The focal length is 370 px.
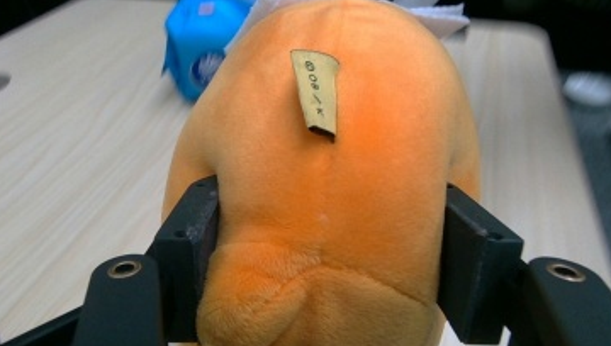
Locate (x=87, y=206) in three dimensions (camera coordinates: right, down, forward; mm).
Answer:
(-143, 22, 233)

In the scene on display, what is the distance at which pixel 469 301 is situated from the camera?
74mm

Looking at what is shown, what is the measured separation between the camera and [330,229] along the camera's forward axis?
0.07m

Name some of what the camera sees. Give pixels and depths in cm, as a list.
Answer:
- blue pack [204,38]: 27.5 cm
- small tan tag [316,92]: 7.8 cm
- plush toy [326,184]: 7.5 cm

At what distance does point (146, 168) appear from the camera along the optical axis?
25.7 cm

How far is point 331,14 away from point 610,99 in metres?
1.66

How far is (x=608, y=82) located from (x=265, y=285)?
68.85 inches

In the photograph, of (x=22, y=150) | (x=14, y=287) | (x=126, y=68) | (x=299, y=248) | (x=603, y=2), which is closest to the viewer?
(x=299, y=248)

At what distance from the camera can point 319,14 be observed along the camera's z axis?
9.0 centimetres

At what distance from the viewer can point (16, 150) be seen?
275 millimetres

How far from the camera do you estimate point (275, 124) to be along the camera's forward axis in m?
0.08

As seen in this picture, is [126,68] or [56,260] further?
[126,68]

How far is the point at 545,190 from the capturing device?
23.8cm

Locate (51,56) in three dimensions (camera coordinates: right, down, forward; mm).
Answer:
(-277, -127, 387)

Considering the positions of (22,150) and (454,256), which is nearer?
(454,256)

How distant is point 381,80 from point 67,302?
197mm

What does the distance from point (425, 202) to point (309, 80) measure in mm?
35

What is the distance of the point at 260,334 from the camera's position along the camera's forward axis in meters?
0.07
